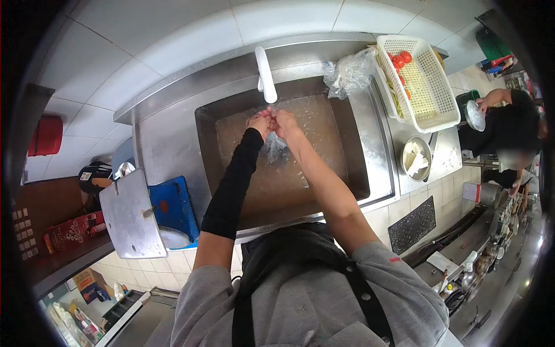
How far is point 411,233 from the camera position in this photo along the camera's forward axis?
153.8 centimetres

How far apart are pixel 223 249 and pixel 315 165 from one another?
29.0 cm

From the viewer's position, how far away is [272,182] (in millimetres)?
892

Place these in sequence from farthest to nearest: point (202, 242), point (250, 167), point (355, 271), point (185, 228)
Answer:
point (185, 228) > point (250, 167) > point (202, 242) > point (355, 271)

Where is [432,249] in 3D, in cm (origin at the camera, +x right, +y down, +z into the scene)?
(161.3, 77.4, 128.6)

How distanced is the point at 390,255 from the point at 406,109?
1.512ft

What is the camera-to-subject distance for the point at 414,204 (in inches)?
59.77

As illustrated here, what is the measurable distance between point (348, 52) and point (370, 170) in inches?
18.87

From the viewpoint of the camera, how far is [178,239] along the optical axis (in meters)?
0.536

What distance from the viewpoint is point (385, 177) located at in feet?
2.069

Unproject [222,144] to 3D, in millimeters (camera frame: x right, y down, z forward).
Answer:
(-310, -171, 863)

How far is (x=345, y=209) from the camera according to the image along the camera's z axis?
0.365 meters

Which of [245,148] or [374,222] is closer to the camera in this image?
[245,148]

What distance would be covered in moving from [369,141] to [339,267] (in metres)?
0.517

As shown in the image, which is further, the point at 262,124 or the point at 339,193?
the point at 262,124

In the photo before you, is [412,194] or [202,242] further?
[412,194]

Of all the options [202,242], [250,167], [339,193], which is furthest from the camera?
[250,167]

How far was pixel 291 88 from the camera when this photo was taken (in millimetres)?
824

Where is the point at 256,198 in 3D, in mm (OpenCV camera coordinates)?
(-138, 107, 914)

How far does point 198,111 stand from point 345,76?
0.600 metres

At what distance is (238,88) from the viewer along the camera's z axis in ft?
2.047

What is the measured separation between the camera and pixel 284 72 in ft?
1.990

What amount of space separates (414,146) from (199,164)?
0.857 m
